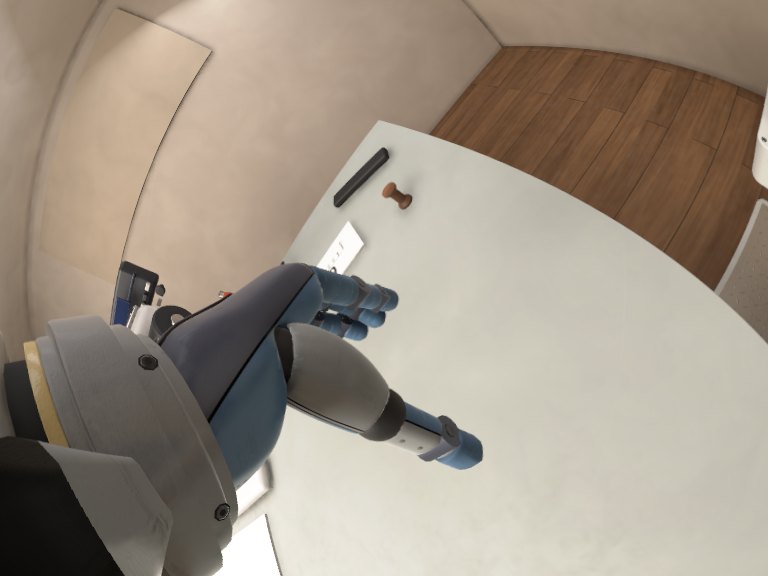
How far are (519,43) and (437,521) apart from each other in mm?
2600

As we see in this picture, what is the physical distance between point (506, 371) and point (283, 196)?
6.365ft

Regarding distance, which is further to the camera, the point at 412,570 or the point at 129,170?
the point at 129,170

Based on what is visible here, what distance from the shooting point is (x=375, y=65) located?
5.282ft

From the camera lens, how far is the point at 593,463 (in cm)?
22.1

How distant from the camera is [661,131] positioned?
2.542ft

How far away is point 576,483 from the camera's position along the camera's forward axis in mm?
224

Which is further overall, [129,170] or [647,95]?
[129,170]

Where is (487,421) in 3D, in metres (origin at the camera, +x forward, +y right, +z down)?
(0.331, 0.125, 0.162)

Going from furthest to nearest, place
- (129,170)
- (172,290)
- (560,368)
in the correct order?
1. (172,290)
2. (129,170)
3. (560,368)

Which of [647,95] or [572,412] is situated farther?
[647,95]

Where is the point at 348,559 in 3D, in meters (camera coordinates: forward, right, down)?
(0.382, -0.062, 0.474)

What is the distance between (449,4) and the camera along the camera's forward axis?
4.728 feet

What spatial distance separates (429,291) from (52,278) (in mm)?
2896

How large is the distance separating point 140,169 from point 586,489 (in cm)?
231.9

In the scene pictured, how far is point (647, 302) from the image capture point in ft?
0.770

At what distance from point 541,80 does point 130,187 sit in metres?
2.656

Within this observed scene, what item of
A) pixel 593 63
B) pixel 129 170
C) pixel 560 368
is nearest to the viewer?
pixel 560 368

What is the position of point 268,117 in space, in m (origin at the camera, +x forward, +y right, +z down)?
(1.591, -0.713, -1.053)

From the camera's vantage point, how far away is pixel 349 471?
46.6cm

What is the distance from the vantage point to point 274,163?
1.782 metres

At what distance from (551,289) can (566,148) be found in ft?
4.025

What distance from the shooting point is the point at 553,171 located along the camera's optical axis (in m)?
1.171
